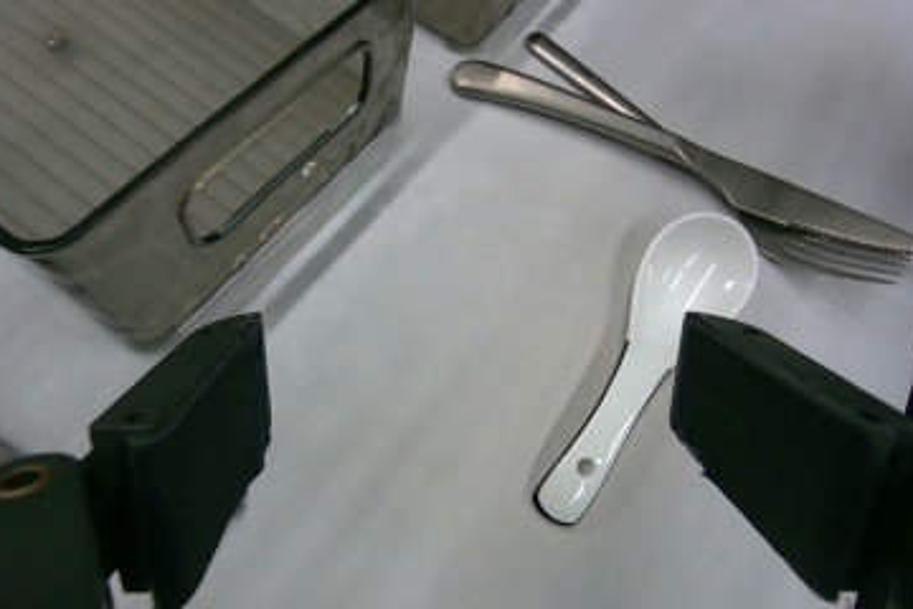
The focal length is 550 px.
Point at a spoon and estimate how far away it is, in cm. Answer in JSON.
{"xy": [653, 343], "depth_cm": 21.7}
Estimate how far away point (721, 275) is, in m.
0.22
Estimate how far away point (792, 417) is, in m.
0.07
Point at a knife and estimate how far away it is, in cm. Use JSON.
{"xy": [703, 158], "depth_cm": 24.9}
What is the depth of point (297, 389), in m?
0.19
